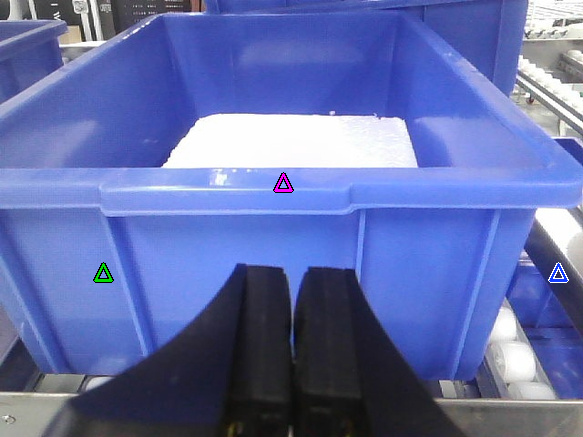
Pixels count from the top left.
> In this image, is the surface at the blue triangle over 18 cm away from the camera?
yes
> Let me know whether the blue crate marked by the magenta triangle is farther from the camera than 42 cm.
no
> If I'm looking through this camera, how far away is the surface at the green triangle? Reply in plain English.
Roughly 26.7 cm from the viewpoint.
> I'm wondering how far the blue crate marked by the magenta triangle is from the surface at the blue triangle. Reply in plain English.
About 32.3 cm.
